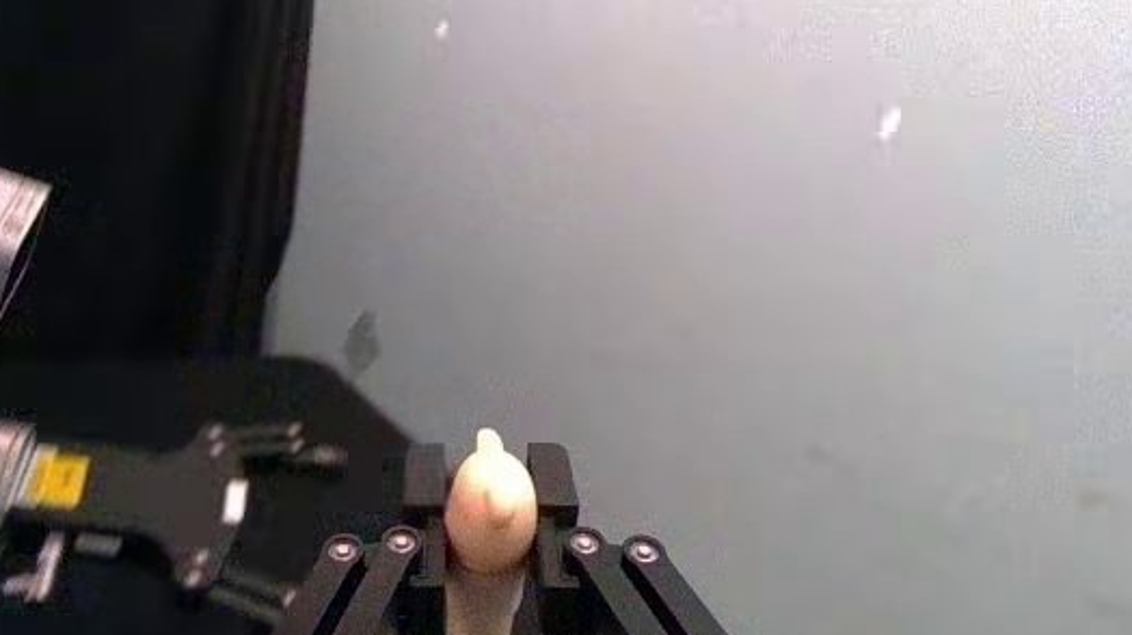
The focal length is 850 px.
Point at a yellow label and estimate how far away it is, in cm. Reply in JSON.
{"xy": [59, 471], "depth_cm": 37.6}
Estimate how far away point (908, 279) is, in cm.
42.8
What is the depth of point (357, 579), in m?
0.13
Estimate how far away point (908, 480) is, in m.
0.42
